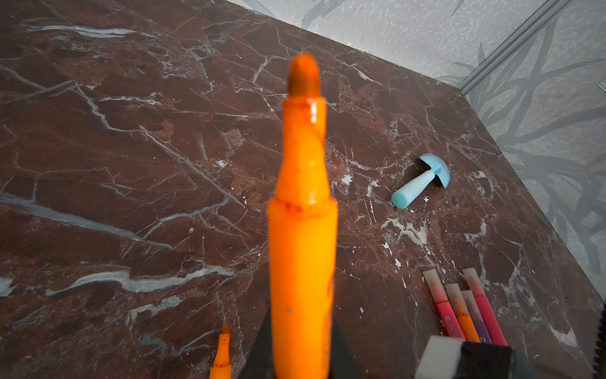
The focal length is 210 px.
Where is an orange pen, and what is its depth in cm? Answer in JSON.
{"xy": [301, 362], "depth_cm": 5.4}
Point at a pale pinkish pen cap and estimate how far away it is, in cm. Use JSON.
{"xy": [434, 283], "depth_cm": 27.2}
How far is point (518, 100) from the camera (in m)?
0.623
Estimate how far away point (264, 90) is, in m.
0.335
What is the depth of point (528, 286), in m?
0.360
